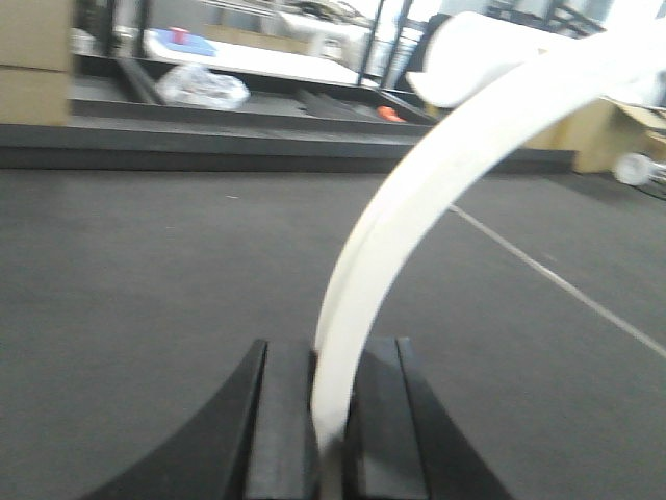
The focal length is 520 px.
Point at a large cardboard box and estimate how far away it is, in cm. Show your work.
Position in the image: (33, 94)
Opposite edges: (34, 70), (34, 124)
Span in pixels = 124 - 70 = 54 px
Actual span: about 9.1 cm
Distance from the camera = focal length * actual span / span in pixels = 520 * 9.1 / 54 = 87.6 cm
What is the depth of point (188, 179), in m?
1.054
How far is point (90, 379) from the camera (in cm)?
51.7
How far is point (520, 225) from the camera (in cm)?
125.6
